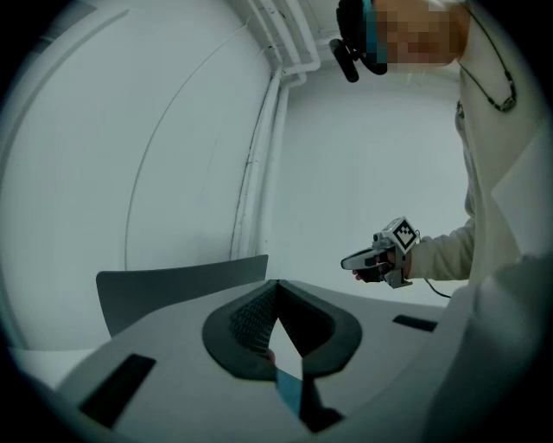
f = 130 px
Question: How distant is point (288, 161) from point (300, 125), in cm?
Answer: Around 47.2 cm.

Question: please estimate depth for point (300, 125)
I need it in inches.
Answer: That's 45.5 in.

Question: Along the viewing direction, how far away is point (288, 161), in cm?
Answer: 110.6 cm or so.

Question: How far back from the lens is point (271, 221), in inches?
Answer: It's roughly 40.3 in from the lens.

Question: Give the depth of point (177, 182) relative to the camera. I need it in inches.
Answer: It's 16.9 in away.

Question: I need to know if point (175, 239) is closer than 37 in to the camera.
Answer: Yes.

